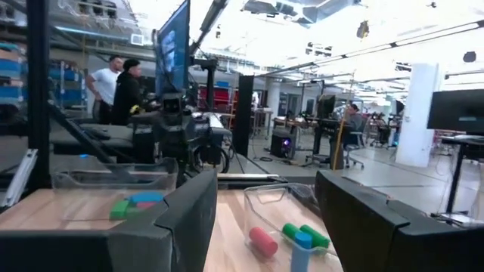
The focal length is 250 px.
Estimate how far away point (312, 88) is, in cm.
607.6
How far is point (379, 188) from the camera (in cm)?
390.5
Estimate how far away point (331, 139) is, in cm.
518.1
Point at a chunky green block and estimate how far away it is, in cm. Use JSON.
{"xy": [119, 208], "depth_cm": 54.1}
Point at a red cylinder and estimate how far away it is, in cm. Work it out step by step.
Position in the image: (266, 245)
Edge pixels: (251, 229), (275, 253)
Span in the image = √((275 − 251)² + (253 − 229)²) = 34 px
Physical span ≈ 6.7 cm
Distance from the camera = focal length × physical span / span in the image = 250 × 6.7 / 34 = 49.3 cm
